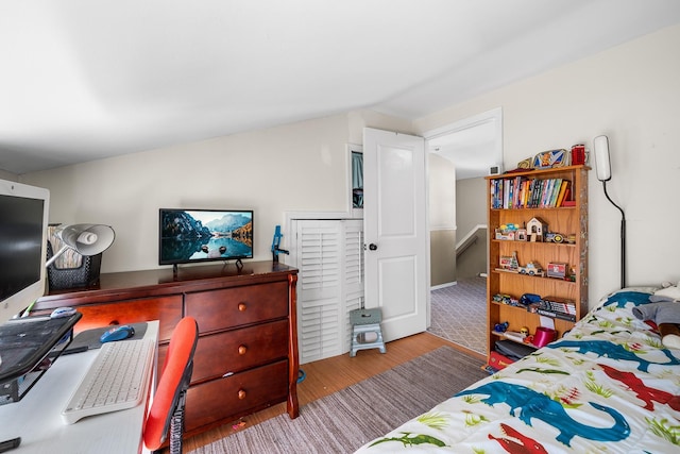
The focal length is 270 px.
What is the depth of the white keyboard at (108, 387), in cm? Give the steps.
Edges: (64, 421), (153, 341)
Actual size: about 34.0 cm
Size in the image = sqrt((153 - 64)^2 + (421 - 341)^2) = 120 px
Depth = focal length * actual size / size in the image = 270 * 34.0 / 120 = 76.5 cm
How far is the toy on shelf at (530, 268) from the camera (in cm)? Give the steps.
Edges: (518, 269), (545, 270)
Actual size: about 20.3 cm
Size in the image = sqrt((545 - 518)^2 + (270 - 269)^2) = 27 px
Depth = focal length * actual size / size in the image = 270 * 20.3 / 27 = 203.0 cm
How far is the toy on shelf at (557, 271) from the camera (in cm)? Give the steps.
Edges: (546, 270), (568, 270)
Actual size: about 15.7 cm
Size in the image = 568 - 546 = 22 px
Depth = focal length * actual size / size in the image = 270 * 15.7 / 22 = 192.7 cm
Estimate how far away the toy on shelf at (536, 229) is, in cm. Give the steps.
Edges: (535, 217), (535, 242)
Actual size: about 18.8 cm
Size in the image = 242 - 217 = 25 px
Depth = focal length * actual size / size in the image = 270 * 18.8 / 25 = 203.0 cm
